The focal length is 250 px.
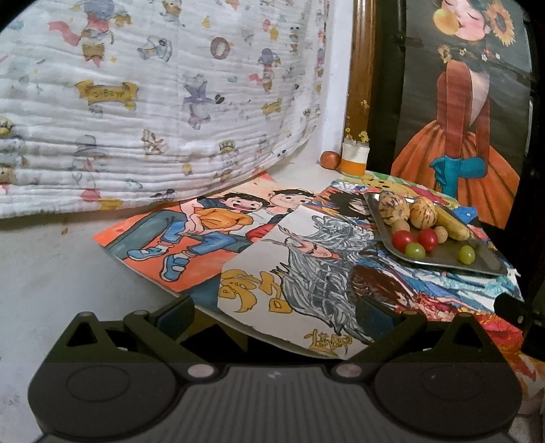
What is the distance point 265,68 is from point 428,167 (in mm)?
797

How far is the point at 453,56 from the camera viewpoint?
612 mm

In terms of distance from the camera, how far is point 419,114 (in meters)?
0.789

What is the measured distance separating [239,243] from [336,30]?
2.733 feet

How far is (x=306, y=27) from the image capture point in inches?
16.48

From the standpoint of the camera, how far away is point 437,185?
85.6 cm

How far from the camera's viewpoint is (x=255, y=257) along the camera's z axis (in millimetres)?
242

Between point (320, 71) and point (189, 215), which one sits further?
point (320, 71)

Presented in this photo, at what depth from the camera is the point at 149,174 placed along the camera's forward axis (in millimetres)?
260

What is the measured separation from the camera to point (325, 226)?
330 mm

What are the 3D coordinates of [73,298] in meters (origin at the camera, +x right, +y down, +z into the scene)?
(-0.173, 0.054, 0.161)

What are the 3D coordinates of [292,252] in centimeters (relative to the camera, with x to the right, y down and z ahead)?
(1.9, 1.7, 26.1)

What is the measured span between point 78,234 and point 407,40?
1.177 metres

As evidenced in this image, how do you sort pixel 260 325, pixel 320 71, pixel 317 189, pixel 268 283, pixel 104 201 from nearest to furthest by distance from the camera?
1. pixel 260 325
2. pixel 268 283
3. pixel 104 201
4. pixel 317 189
5. pixel 320 71

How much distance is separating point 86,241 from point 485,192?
1.208m

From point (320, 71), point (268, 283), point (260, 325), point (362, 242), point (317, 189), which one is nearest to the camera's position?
point (260, 325)

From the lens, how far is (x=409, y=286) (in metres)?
0.225

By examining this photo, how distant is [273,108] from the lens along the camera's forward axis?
1.401ft

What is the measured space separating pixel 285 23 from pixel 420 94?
0.697 metres

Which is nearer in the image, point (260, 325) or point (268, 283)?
point (260, 325)

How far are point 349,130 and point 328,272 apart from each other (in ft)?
2.027

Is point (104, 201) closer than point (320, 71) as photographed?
Yes

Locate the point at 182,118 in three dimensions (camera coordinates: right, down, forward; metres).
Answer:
(-0.112, -0.143, 0.270)
